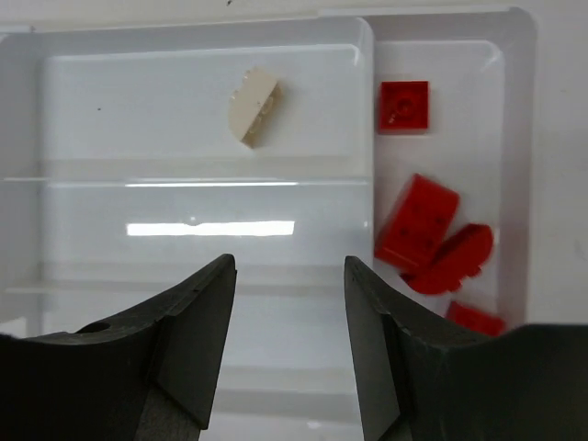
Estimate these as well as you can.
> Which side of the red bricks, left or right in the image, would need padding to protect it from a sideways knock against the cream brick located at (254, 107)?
left
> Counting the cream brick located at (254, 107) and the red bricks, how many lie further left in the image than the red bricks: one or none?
one
